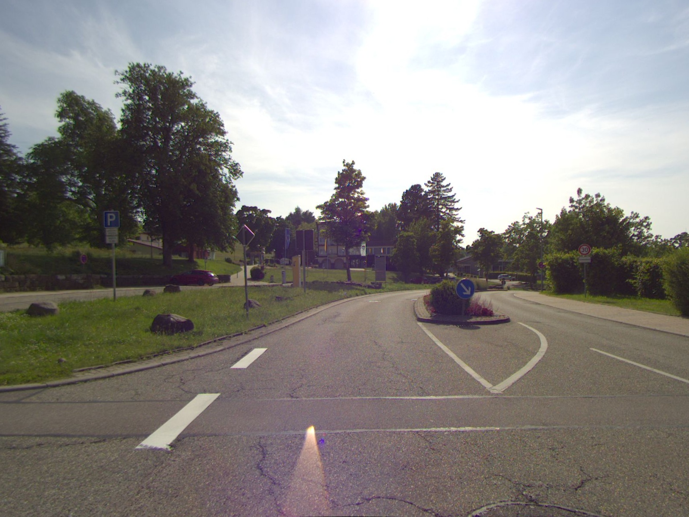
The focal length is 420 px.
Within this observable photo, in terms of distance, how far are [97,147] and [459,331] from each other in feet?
137

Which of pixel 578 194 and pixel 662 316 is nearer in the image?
pixel 662 316

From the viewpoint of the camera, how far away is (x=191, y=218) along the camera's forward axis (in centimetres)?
4548

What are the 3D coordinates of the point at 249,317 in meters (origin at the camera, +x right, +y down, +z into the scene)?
(-2.38, 1.43, 10.71)

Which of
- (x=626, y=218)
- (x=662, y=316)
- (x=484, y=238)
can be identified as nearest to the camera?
(x=662, y=316)

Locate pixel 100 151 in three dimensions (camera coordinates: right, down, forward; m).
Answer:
(-22.65, -9.57, 39.87)

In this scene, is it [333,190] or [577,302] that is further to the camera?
[333,190]

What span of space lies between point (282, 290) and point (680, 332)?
14.1 metres

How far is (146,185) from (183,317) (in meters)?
35.0

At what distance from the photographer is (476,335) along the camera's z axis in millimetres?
9185

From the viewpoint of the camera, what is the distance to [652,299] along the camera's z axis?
63.1ft

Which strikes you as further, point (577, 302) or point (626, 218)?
point (626, 218)

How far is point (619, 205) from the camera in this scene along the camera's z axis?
36100mm

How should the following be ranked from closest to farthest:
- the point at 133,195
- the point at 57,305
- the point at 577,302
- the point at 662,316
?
1. the point at 57,305
2. the point at 662,316
3. the point at 577,302
4. the point at 133,195

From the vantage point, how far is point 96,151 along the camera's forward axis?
40186 millimetres

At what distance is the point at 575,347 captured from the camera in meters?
7.92

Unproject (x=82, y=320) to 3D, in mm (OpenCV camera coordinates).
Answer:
(-5240, 1186, 8567)

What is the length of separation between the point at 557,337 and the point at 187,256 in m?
55.3

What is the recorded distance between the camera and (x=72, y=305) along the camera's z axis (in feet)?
32.9

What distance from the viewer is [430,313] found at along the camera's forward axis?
1271 cm

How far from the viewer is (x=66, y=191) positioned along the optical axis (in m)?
62.0

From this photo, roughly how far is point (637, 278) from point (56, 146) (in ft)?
225

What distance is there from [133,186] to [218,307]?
33.8 meters
